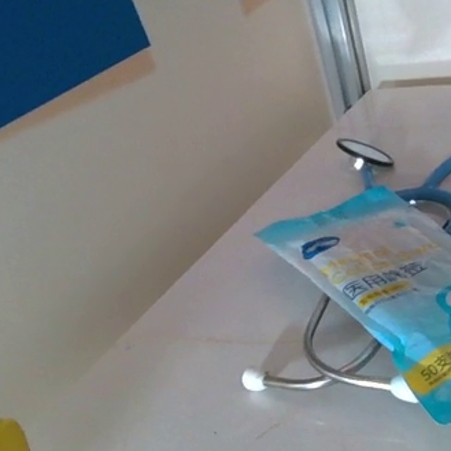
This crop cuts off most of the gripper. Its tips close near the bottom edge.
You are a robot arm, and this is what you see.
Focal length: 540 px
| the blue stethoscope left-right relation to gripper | right |
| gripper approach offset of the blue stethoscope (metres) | 0.310 |
